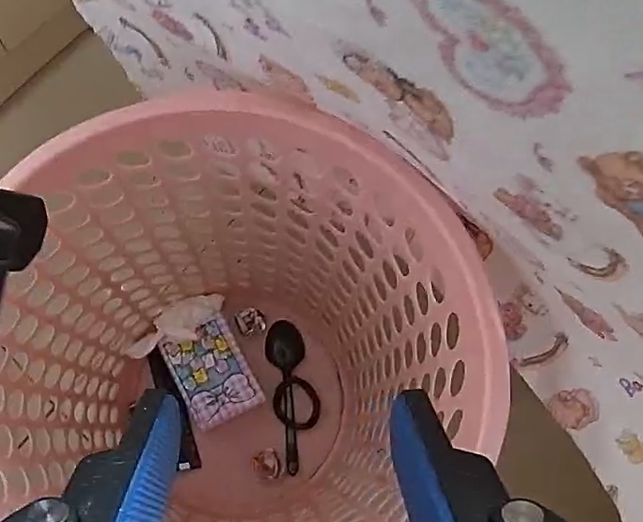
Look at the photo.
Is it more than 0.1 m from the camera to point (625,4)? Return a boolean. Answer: false
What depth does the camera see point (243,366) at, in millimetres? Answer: 401
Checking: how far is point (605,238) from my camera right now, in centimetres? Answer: 13.1
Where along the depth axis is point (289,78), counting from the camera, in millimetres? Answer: 214
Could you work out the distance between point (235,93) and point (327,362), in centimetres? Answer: 24.2
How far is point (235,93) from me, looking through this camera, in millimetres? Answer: 247
